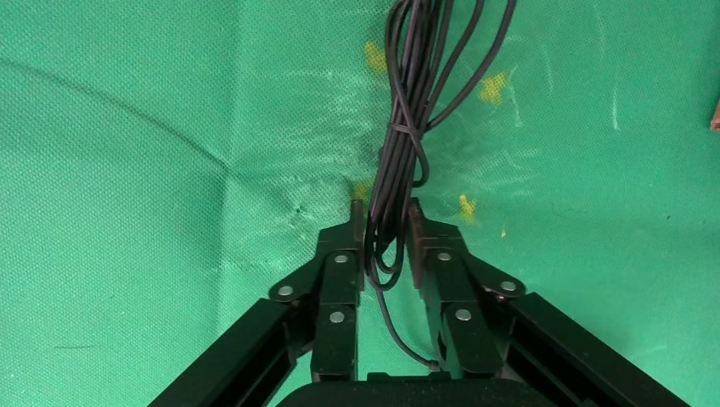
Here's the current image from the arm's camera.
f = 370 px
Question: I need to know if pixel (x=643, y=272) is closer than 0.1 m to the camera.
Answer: No.

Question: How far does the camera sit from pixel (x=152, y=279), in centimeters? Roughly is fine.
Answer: ~15 cm.

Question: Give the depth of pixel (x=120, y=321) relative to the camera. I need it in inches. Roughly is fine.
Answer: ~6 in.

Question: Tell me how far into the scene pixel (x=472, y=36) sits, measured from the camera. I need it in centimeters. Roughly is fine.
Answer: ~16 cm.

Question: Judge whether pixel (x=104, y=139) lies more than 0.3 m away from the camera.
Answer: No.

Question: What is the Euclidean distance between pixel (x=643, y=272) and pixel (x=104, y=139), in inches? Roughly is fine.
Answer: ~11 in.

